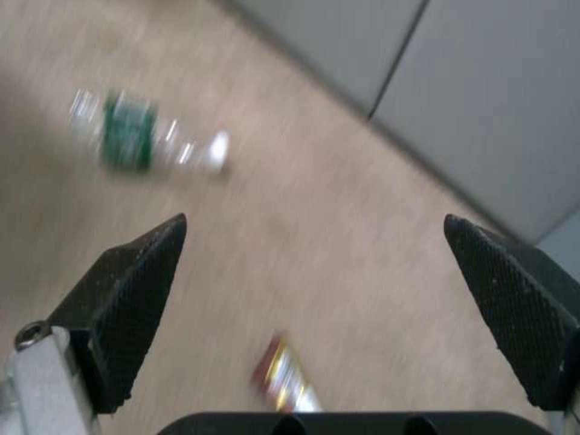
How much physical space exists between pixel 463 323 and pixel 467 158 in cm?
29.4

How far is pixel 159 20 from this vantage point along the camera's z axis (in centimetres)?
60.0

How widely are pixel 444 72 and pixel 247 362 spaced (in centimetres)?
55.1

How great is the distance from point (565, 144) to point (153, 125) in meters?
0.699

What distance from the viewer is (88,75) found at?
0.440m

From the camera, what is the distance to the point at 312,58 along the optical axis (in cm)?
69.0

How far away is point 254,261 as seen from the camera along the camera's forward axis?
1.227 feet

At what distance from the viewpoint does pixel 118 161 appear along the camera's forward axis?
0.355m

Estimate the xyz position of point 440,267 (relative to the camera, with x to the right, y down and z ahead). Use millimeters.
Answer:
(268, 68, 516)

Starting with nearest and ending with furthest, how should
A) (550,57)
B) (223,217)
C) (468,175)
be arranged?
(223,217)
(550,57)
(468,175)

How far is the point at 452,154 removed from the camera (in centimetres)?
63.5

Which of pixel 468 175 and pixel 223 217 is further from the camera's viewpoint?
pixel 468 175

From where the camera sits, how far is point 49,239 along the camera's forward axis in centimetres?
29.6

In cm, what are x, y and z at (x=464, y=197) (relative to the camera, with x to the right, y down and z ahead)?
(40.0, -3.2, 66.3)

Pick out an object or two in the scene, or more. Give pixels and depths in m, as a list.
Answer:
- bottle (129,129): 0.347 m

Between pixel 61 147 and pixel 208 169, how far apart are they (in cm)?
17.8

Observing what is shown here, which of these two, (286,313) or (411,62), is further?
(411,62)

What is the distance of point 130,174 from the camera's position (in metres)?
0.375
